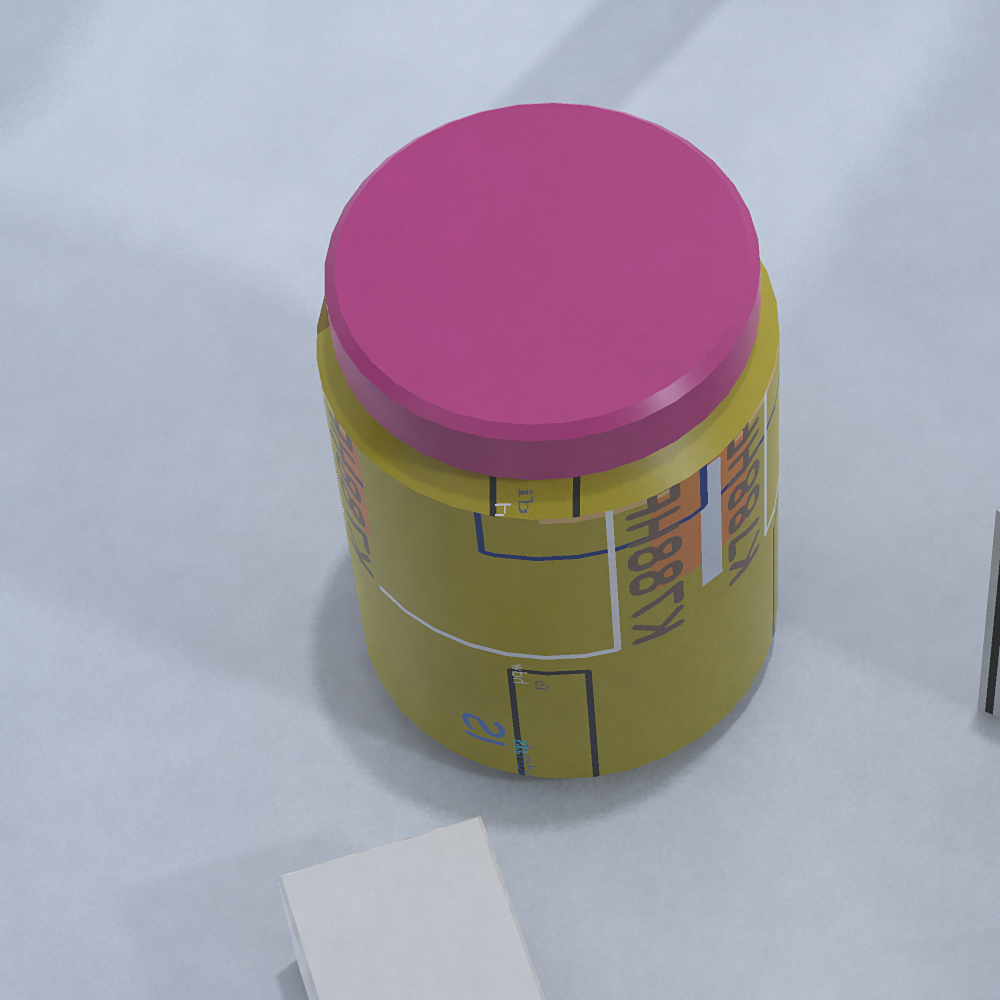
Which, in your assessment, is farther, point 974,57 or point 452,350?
point 974,57

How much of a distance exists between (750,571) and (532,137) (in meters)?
0.090

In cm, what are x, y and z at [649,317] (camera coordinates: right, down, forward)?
(2.5, -3.1, 58.3)

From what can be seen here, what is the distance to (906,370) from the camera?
2.341ft

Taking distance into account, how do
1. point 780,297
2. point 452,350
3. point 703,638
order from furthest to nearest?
point 780,297, point 703,638, point 452,350

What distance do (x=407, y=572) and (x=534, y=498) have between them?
0.133 ft

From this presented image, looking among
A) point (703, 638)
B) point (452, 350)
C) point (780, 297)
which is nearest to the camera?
point (452, 350)

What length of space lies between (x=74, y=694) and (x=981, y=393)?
195mm

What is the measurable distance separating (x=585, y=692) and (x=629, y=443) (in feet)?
0.227

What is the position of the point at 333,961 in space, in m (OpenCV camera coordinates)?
(-0.029, 0.081, 0.605)

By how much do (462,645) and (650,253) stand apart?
3.27 inches

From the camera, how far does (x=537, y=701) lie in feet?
2.076

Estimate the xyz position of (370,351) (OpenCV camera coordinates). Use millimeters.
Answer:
(-22, -25, 583)

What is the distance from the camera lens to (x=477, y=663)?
627 millimetres

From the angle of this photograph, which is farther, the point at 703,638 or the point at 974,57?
the point at 974,57

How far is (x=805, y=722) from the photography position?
2.183ft

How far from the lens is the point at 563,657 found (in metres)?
0.620

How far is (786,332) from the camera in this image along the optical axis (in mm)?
721

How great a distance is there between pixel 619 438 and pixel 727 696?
0.096 m

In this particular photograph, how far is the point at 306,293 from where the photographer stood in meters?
0.735

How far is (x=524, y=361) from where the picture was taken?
1.901 ft

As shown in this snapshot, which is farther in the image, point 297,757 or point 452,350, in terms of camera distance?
point 297,757

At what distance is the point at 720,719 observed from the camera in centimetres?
65.9
